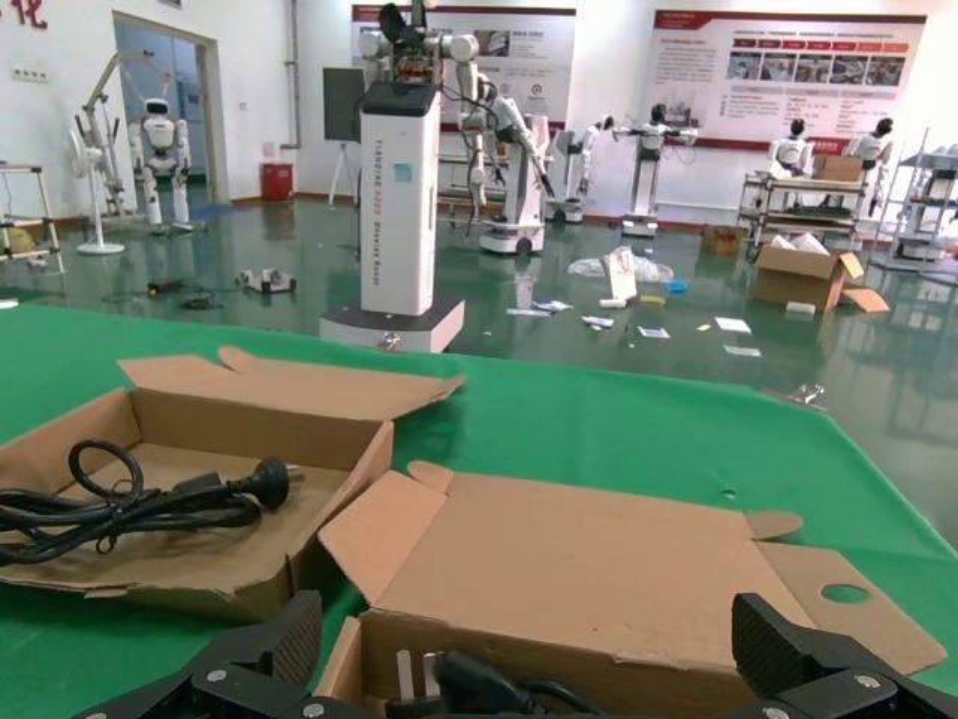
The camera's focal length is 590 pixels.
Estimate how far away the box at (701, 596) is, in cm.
32.9
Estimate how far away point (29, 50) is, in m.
4.714
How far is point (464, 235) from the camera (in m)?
5.981
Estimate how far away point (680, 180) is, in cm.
626.5
